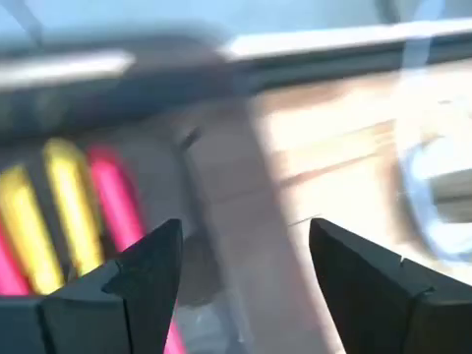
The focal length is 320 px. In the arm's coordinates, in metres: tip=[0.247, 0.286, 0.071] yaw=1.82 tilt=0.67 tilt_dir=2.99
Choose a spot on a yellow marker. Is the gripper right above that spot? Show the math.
Yellow marker: pixel (15, 196)
Going straight down, the gripper lands at: (195, 247)
Error right in the image ≈ -0.094 m
Error up in the image ≈ 0.022 m
Image right, in the arm's axes = (cos(yaw), sin(yaw)) = (cos(1.82), sin(1.82)) = (-0.247, 0.969)
Image up, in the arm's axes = (-sin(yaw), cos(yaw)) = (-0.969, -0.247)
Move = error right × image right + error up × image up = -0.094 × (-0.247, 0.969) + 0.022 × (-0.969, -0.247) = (0.002, -0.097) m
Target = tip + move = (0.247, 0.286) + (0.002, -0.097) = (0.249, 0.189) m
Length of the move = √(0.002² + (-0.097)²) = 0.097 m
Lined up (within 0.02 m)? 0.097 ≥ 0.02, so no
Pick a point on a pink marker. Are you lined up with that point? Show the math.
Pink marker: pixel (6, 280)
Going straight down, the gripper lands at: (195, 247)
Error right in the image ≈ -0.091 m
Error up in the image ≈ -0.018 m
Image right, in the arm's axes = (cos(yaw), sin(yaw)) = (cos(1.82), sin(1.82)) = (-0.247, 0.969)
Image up, in the arm's axes = (-sin(yaw), cos(yaw)) = (-0.969, -0.247)
Move = error right × image right + error up × image up = -0.091 × (-0.247, 0.969) + (-0.018) × (-0.969, -0.247) = (0.040, -0.084) m
Target = tip + move = (0.247, 0.286) + (0.040, -0.084) = (0.287, 0.202) m
Length of the move = √(0.040² + (-0.084)²) = 0.093 m
Lined up (within 0.02 m)? 0.093 ≥ 0.02, so no
